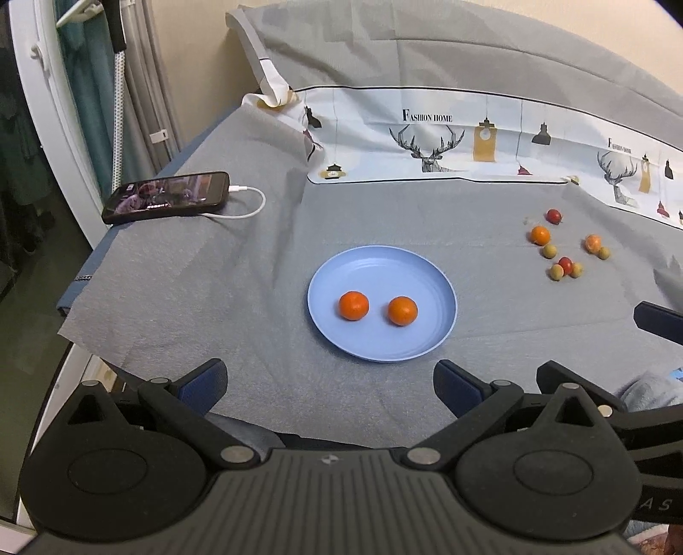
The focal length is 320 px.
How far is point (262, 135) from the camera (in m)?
0.483
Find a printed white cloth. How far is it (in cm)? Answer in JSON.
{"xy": [469, 141], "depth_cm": 68.3}
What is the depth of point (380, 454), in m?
0.060
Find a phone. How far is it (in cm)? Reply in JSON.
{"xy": [168, 196], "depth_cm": 33.0}
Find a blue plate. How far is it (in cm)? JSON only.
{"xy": [427, 281], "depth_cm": 44.5}
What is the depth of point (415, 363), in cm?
36.8
